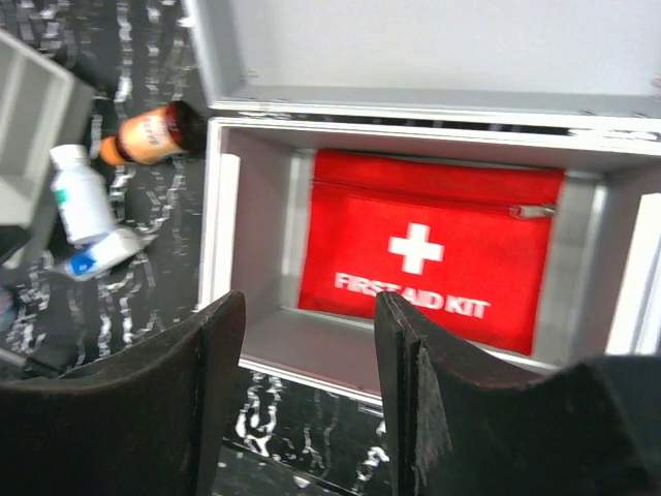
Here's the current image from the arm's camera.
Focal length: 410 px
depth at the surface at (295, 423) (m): 0.397
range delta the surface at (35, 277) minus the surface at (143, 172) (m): 0.078
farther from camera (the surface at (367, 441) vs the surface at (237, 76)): surface at (367, 441)
